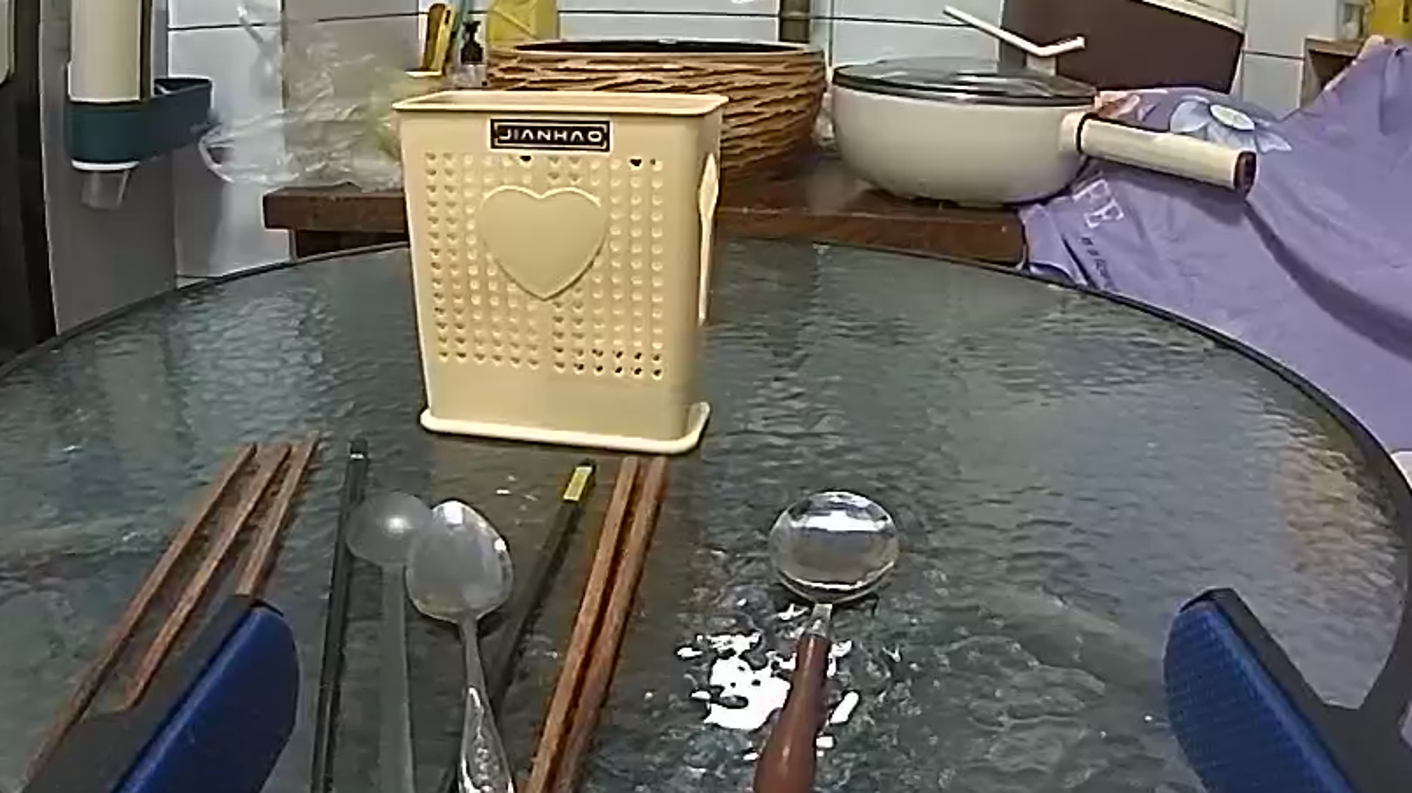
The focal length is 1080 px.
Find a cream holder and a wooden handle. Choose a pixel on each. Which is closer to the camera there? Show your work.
Cream holder: pixel (561, 268), depth ≈ 47.0 cm
Wooden handle: pixel (811, 646), depth ≈ 32.7 cm
Depths: 32.7 < 47.0
Closer: wooden handle
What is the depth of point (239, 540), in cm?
38.6
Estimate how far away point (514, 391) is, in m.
0.49
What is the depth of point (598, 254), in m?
0.47
